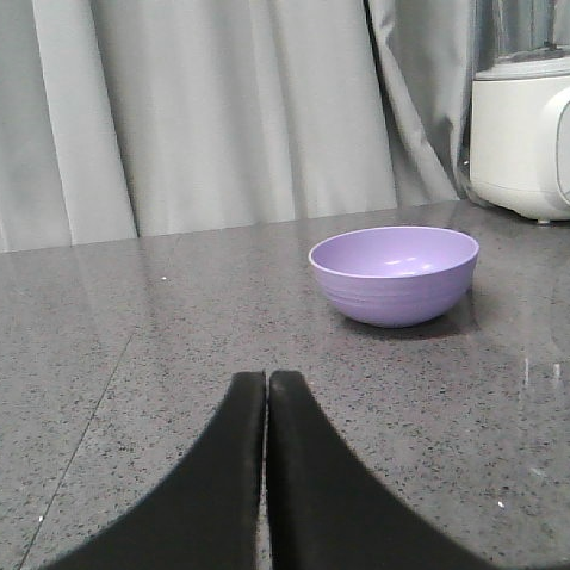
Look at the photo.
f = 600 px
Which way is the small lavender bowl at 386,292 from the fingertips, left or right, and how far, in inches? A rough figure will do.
right: 3 inches
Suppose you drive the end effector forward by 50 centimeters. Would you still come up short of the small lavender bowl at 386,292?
no
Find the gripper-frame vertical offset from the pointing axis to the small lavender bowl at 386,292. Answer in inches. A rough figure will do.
down: 4 inches
